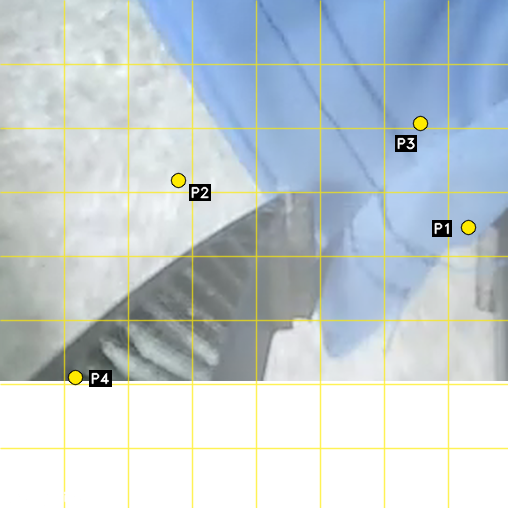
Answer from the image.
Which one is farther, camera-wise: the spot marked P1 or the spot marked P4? The spot marked P1.
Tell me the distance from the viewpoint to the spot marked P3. 12.4 cm.
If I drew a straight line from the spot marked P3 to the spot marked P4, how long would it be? 5.9 cm.
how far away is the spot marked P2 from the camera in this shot 14.0 cm.
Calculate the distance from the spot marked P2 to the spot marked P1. 4.7 cm.
